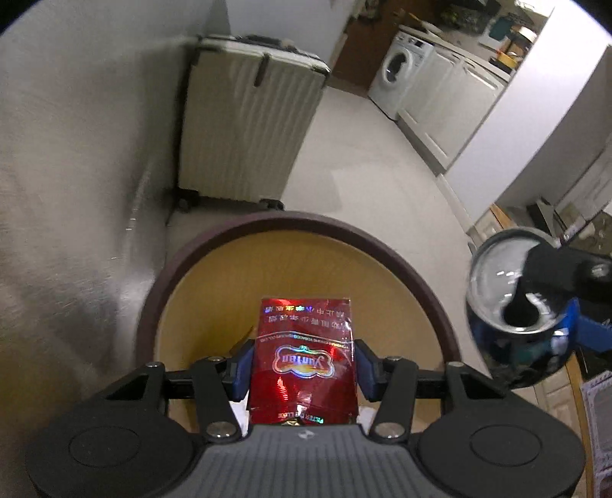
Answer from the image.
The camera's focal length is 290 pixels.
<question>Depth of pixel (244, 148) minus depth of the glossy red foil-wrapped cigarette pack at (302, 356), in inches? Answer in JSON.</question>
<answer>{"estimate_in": 23.7}</answer>
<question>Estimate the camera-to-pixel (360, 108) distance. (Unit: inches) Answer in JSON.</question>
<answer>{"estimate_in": 80.7}</answer>
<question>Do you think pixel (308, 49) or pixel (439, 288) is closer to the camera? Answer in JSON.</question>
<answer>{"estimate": "pixel (308, 49)"}</answer>
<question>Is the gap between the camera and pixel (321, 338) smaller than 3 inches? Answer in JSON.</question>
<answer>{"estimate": false}</answer>
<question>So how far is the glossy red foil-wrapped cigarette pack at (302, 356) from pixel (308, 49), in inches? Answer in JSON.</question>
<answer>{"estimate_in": 36.2}</answer>
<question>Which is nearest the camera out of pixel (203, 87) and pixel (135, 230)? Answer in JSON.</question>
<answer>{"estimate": "pixel (135, 230)"}</answer>
